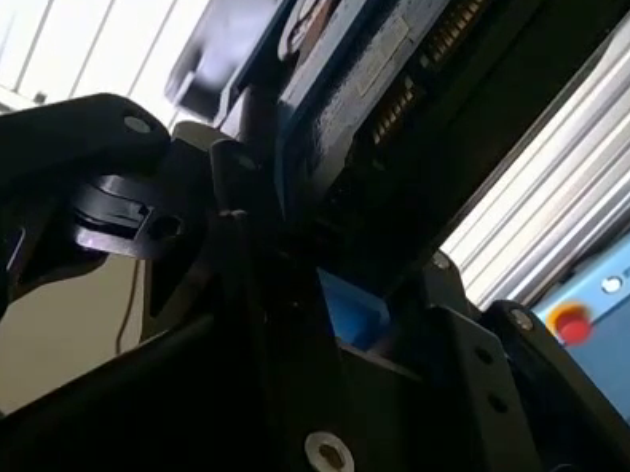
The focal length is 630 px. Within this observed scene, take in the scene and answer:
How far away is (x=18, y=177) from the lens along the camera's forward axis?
0.085 m

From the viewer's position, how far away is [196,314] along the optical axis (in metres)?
0.098

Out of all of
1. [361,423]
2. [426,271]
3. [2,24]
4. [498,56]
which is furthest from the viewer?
[2,24]

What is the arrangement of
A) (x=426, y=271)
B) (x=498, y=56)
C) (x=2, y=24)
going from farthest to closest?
(x=2, y=24) > (x=426, y=271) > (x=498, y=56)

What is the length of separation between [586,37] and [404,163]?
0.114 feet

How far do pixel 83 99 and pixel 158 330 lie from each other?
42mm

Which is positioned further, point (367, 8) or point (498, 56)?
point (367, 8)

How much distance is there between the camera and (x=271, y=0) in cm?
44.1

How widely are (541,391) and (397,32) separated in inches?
2.67

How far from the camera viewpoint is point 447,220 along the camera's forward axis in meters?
0.114

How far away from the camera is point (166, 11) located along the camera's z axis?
1.502 feet

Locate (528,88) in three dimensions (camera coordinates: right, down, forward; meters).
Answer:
(0.034, -0.024, 0.101)

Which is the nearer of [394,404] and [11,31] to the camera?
[394,404]

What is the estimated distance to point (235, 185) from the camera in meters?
0.111

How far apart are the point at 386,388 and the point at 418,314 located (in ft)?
0.074

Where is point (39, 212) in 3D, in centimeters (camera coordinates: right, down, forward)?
(-4.1, -0.3, 9.3)

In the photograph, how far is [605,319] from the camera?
589 mm

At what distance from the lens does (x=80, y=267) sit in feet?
0.346

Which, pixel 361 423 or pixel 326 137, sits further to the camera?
pixel 326 137

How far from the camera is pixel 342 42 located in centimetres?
13.2

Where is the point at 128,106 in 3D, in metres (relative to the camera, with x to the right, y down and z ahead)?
(-0.034, -0.024, 0.112)

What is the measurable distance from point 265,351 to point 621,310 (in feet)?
1.905
